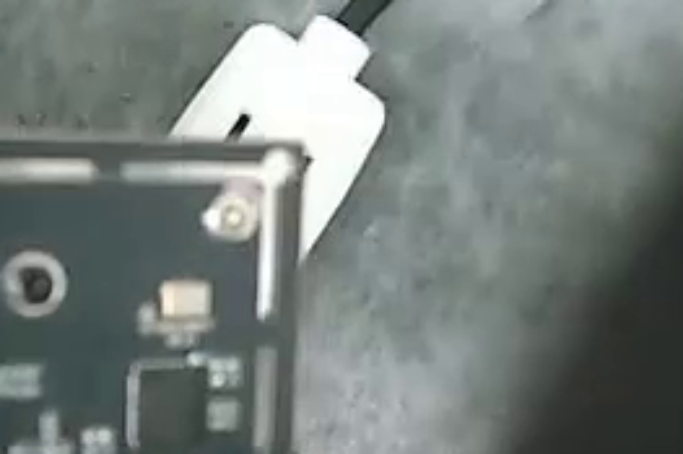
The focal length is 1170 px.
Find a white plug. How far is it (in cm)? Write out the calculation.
Position in the image: (284, 86)
Endpoints: (222, 60), (360, 170)
Apparent size = √((360 - 222)² + (170 - 60)²) = 176 px
Real size ≈ 3.0 cm
Distance from the camera = focal length × real size / apparent size = 1170 × 3.0 / 176 = 19.9 cm
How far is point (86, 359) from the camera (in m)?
0.098
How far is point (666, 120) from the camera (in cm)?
21.0
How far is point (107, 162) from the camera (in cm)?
9.6
